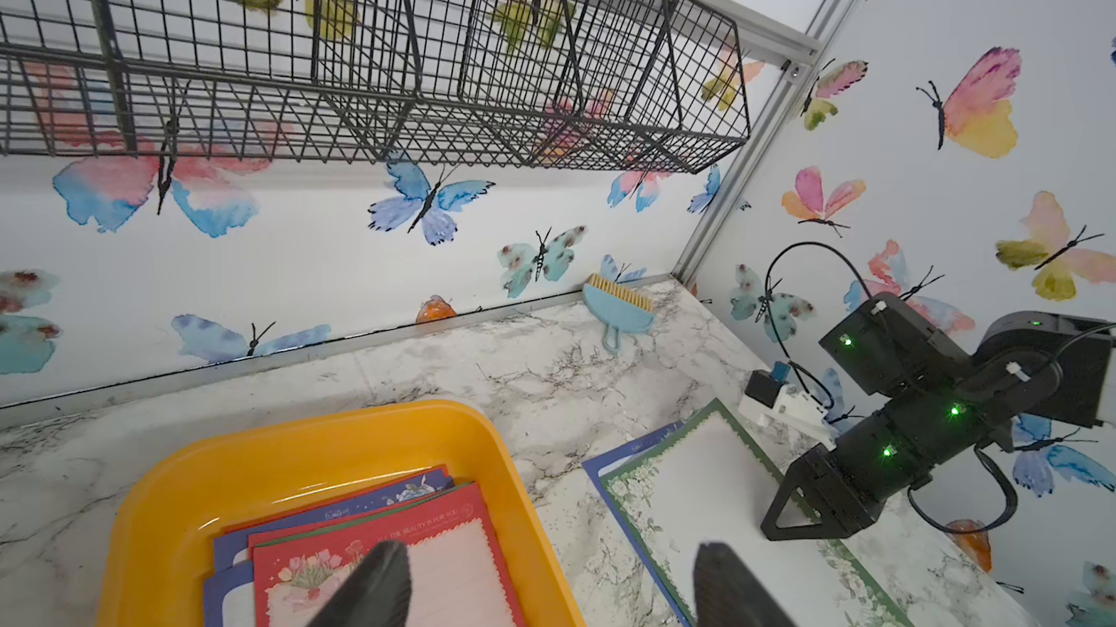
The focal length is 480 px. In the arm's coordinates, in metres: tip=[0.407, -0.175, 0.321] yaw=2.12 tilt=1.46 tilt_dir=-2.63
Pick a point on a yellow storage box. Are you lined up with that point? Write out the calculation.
Yellow storage box: pixel (299, 437)
Spot straight below the gripper: below the picture
Gap right in the picture ≈ -0.113 m
Gap up in the picture ≈ 0.184 m
Picture right, in the arm's axes = (cos(yaw), sin(yaw)) = (cos(2.12), sin(2.12)) = (-0.522, 0.853)
Picture up, in the arm's axes = (-sin(yaw), cos(yaw)) = (-0.853, -0.522)
Move = gap right × picture right + gap up × picture up = -0.113 × (-0.522, 0.853) + 0.184 × (-0.853, -0.522) = (-0.098, -0.192) m
Goal = tip + move = (0.407, -0.175) + (-0.098, -0.192) = (0.309, -0.367) m
Distance to move = √((-0.098)² + (-0.192)²) = 0.216 m
Lined up (within 0.02 m)? 0.216 ≥ 0.02, so no
